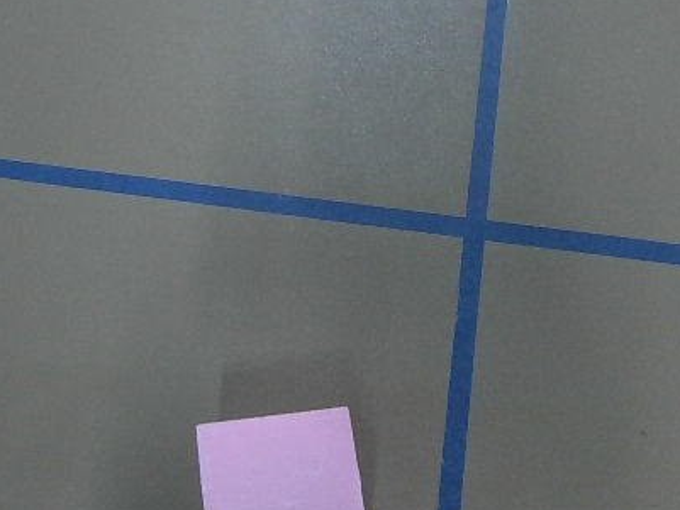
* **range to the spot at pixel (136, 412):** 37 centimetres
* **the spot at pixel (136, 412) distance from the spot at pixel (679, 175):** 29 centimetres
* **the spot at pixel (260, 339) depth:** 38 centimetres
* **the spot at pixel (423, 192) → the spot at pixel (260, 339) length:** 11 centimetres
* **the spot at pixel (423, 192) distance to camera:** 39 centimetres
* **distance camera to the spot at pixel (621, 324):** 38 centimetres
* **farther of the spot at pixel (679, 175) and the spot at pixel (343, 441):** the spot at pixel (679, 175)
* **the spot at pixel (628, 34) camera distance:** 41 centimetres
